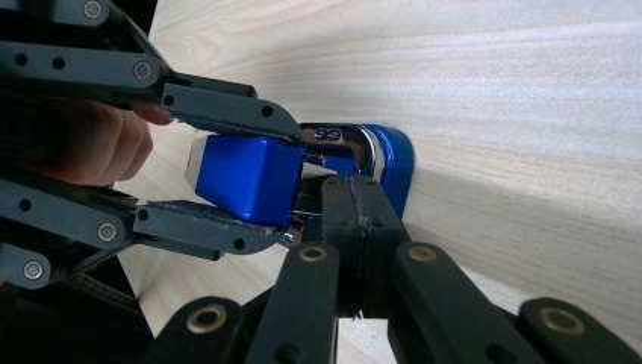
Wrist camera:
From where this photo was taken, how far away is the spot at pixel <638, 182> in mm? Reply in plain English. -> The distance from the camera to the spot at pixel <638, 182> is 75 mm.
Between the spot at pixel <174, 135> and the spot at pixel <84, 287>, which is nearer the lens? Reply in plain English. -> Depth-wise, of the spot at pixel <84, 287> and the spot at pixel <174, 135>, the nearer is the spot at pixel <84, 287>.
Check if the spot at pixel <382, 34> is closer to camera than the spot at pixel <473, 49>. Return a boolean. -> False
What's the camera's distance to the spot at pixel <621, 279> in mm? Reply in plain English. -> The distance from the camera to the spot at pixel <621, 279> is 74 mm.
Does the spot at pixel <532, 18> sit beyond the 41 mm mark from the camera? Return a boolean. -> True
